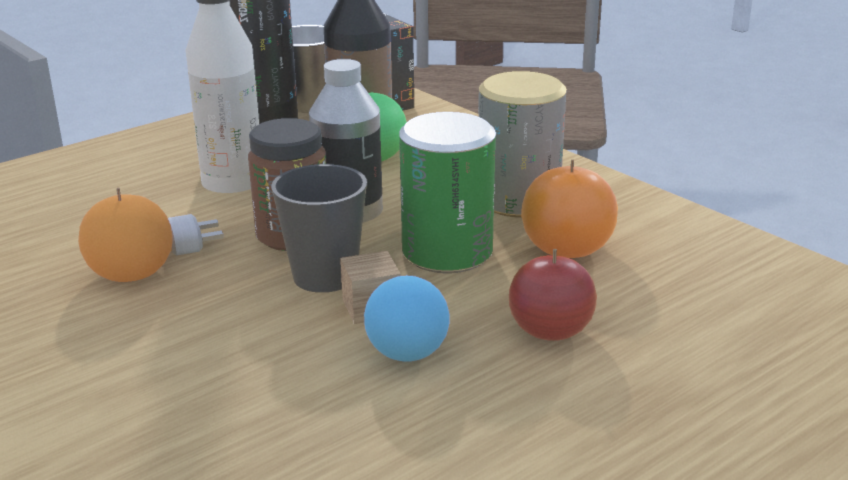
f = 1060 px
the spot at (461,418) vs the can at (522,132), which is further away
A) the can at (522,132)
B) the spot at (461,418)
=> A
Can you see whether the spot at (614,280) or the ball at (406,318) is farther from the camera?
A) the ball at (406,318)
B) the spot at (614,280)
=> B
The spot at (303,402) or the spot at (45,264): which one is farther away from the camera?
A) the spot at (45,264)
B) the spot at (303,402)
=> A
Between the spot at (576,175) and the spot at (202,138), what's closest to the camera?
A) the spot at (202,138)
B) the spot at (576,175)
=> B
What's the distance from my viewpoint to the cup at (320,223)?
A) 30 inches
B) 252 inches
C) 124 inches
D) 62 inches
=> A
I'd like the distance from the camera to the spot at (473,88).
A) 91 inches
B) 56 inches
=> A
